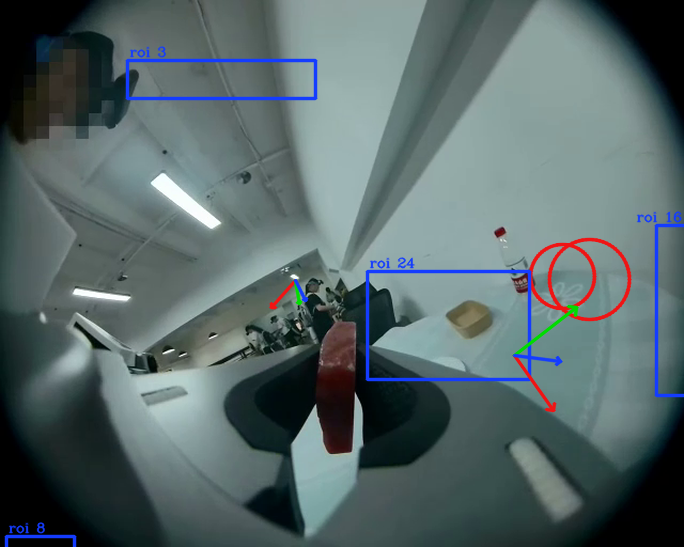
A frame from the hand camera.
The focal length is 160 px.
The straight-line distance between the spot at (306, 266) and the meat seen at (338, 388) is 482 centimetres.
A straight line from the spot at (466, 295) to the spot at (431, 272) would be 27 centimetres long.
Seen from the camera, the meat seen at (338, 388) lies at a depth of 7 centimetres.
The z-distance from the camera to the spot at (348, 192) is 109 centimetres.
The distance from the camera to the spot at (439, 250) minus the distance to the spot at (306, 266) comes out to -397 centimetres.
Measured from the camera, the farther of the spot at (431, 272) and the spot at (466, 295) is the spot at (431, 272).
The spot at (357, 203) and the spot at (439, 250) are 61 centimetres apart.
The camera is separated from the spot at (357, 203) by 105 centimetres.
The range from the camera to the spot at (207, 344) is 403 centimetres.
